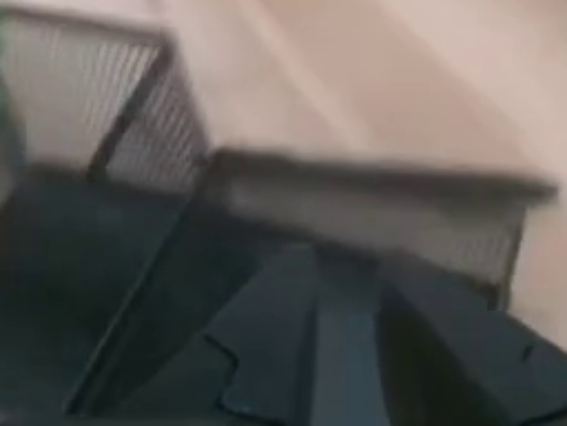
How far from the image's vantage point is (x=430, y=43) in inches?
13.37

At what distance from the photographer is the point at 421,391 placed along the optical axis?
0.069 meters

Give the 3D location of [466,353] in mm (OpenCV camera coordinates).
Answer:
(19, 14, 74)

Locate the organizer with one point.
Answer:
(76, 200)

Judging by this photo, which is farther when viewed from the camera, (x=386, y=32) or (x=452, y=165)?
(x=386, y=32)

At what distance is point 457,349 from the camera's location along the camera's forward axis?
0.244 ft

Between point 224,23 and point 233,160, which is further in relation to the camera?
point 224,23

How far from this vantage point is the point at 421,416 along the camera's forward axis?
7.0 centimetres

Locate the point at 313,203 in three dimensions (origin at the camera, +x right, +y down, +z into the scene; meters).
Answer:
(0.012, -0.004, 0.297)

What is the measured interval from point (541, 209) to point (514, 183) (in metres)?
0.014

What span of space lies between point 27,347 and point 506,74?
0.766ft

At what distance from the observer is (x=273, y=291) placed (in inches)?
3.56

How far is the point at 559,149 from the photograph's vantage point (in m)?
0.292

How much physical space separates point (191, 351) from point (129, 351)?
203 mm

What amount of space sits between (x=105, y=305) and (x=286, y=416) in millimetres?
230

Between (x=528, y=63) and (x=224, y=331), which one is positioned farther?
(x=528, y=63)

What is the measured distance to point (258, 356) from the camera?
0.239ft

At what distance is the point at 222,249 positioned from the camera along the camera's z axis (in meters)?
0.291
